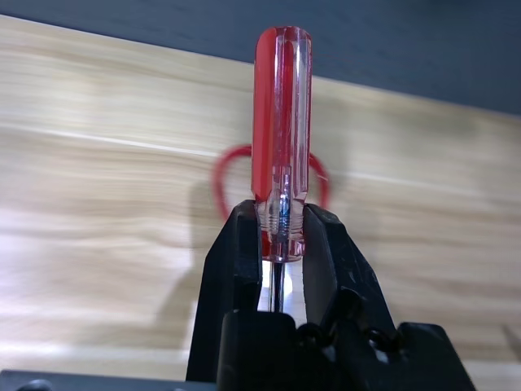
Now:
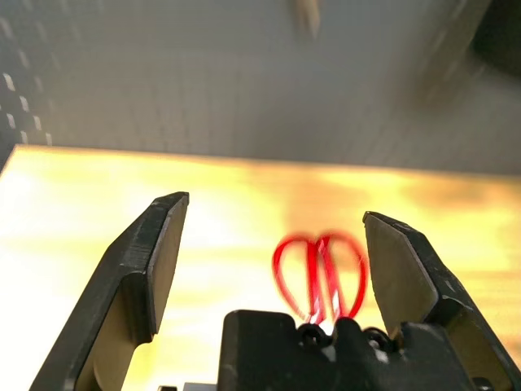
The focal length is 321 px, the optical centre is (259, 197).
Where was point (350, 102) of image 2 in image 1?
out of view
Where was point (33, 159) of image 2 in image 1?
out of view
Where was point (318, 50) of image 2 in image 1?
out of view
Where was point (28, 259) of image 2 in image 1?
out of view
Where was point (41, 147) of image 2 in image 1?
out of view
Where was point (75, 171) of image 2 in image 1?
out of view
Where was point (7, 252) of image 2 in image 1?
out of view
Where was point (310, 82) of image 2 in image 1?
out of view
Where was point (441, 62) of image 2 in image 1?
out of view
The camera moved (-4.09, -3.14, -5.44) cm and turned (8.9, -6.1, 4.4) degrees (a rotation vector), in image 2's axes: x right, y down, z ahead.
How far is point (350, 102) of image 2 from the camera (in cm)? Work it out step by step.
Match in image 1: out of view, so can't triangulate
Depth ≈ 29.0 cm
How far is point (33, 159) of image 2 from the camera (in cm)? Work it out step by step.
Match in image 1: out of view, so can't triangulate
Depth ≈ 33.4 cm
